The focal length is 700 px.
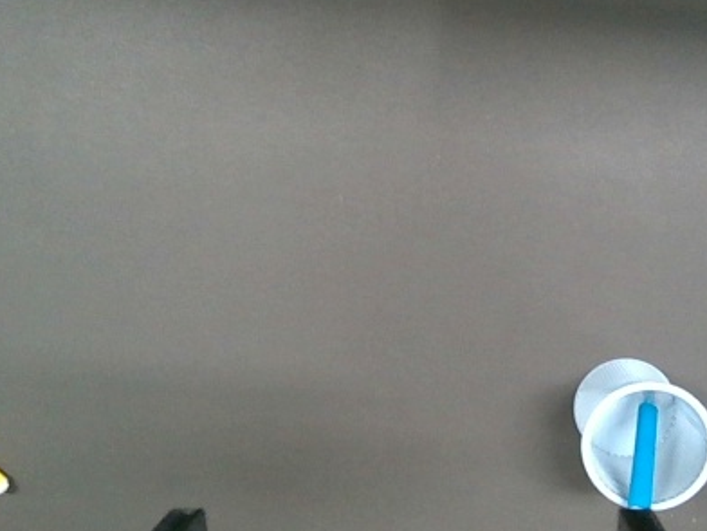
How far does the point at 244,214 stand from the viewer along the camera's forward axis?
58.6 cm

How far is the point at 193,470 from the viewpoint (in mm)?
614

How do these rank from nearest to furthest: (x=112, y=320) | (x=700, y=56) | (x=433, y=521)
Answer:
(x=700, y=56)
(x=433, y=521)
(x=112, y=320)

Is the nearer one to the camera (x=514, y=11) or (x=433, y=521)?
(x=514, y=11)

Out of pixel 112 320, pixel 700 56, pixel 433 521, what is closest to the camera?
pixel 700 56

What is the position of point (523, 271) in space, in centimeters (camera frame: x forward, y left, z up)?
(54.7, -13.7, -0.5)

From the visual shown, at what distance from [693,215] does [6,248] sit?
0.57 meters

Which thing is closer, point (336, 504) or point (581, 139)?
point (581, 139)

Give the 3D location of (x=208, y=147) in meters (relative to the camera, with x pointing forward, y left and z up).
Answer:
(0.587, 0.115, 0.095)

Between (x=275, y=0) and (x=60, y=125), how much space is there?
0.672ft

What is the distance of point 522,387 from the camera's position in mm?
555

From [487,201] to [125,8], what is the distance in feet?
1.08

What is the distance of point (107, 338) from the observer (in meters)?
0.62

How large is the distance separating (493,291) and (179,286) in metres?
0.26

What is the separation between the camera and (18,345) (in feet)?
2.08

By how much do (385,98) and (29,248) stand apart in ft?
1.06

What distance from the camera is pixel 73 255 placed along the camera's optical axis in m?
0.62

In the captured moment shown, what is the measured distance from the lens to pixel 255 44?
0.57 m

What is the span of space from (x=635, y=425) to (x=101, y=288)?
451 mm

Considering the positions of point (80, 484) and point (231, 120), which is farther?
point (80, 484)

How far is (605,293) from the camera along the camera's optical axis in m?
0.54

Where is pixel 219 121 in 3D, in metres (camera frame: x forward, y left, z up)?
(0.584, 0.106, 0.115)

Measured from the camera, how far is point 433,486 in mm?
576
